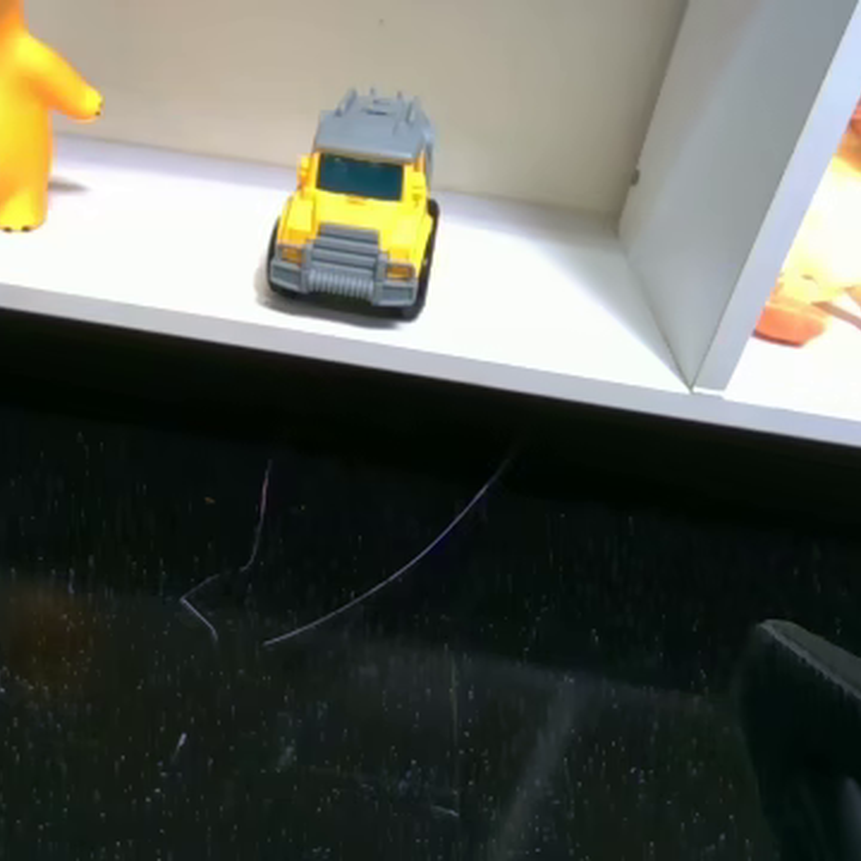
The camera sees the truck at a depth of twenty-eight centimetres.
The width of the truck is five centimetres.
